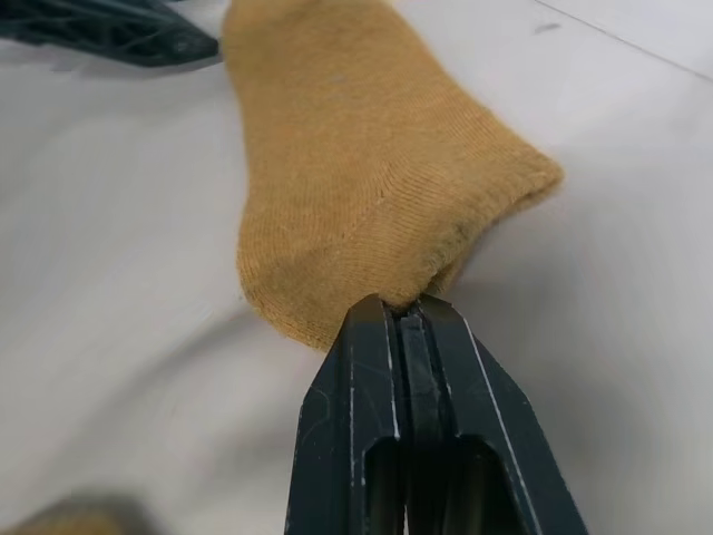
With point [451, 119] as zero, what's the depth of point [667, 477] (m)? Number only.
-0.037
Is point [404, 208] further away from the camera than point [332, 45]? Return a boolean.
false
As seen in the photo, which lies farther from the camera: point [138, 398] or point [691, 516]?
point [138, 398]
